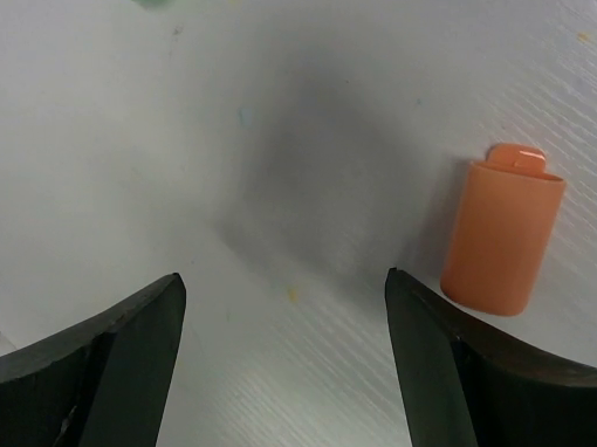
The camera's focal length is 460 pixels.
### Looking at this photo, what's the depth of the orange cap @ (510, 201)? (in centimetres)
Estimated at 11.7 cm.

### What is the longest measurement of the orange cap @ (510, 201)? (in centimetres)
It measures roughly 4.6 cm.

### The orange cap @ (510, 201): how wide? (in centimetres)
2.3 cm

